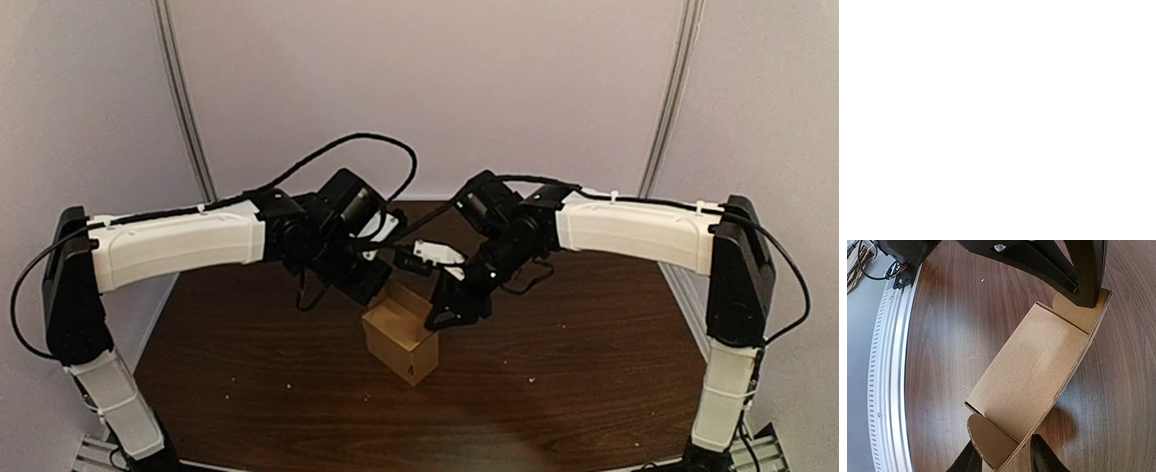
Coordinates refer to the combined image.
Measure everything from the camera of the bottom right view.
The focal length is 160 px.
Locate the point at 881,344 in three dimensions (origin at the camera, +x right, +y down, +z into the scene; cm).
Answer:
(-27.6, -2.3, 29.8)

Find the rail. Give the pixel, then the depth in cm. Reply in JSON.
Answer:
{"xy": [888, 361], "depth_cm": 28.3}

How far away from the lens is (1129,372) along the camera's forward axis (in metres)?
0.201

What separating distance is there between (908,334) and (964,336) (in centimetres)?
12.9

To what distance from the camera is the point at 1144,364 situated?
0.650 feet

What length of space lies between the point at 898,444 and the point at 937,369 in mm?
172

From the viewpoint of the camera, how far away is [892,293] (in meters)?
0.334

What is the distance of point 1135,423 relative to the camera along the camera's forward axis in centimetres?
17.7

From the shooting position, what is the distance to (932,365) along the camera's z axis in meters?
0.262

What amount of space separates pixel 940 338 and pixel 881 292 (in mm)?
284

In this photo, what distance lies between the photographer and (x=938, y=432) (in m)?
0.232

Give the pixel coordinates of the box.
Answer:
(1035,371)

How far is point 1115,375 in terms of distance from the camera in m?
0.206

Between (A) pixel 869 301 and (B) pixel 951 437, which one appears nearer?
(B) pixel 951 437

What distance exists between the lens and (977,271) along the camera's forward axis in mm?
301

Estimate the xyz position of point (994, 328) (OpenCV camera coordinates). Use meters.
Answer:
(-0.015, -0.042, 0.260)

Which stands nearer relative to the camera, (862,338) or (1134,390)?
(1134,390)

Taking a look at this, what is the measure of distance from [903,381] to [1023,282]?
28.7 centimetres

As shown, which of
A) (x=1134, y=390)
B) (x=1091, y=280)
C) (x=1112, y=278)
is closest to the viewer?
(x=1091, y=280)
